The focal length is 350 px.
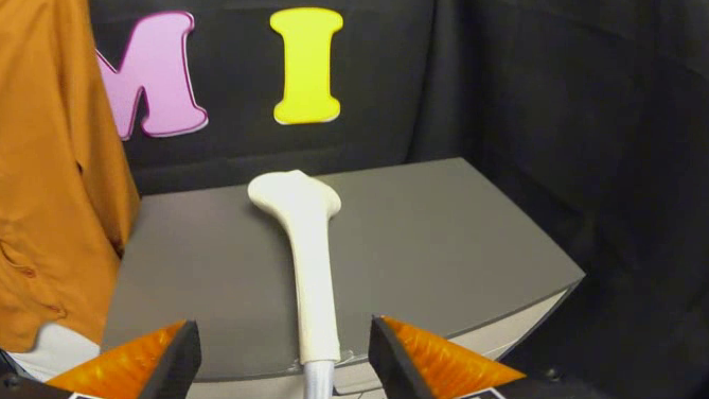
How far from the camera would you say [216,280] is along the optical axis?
33.5 cm

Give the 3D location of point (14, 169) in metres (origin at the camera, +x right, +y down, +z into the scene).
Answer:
(-0.367, -0.033, 0.241)

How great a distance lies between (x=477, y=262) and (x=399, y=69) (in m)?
0.657

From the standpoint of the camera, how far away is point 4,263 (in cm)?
27.6

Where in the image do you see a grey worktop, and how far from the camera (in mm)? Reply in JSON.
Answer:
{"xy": [447, 253], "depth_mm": 392}

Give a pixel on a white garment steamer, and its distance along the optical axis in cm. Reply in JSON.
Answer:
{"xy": [307, 253], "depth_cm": 32.5}

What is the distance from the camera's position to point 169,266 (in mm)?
343

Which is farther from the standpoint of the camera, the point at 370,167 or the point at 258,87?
the point at 370,167

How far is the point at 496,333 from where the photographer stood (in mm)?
338

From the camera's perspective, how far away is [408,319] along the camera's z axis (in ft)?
1.032

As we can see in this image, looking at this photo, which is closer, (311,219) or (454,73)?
(311,219)

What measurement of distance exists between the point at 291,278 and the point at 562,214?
57.4 cm

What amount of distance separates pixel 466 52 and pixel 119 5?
81.5 centimetres

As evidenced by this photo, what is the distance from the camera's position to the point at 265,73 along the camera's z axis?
27.86 inches

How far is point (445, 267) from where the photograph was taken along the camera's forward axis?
0.372 m

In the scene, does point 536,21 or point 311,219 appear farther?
point 536,21

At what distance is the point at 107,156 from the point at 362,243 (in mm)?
312

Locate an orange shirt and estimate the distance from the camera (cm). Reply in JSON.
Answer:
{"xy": [7, 157], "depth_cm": 23.2}

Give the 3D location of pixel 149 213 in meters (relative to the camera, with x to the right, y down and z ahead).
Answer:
(-0.275, 0.026, 0.413)

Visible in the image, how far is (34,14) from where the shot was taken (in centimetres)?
18.0
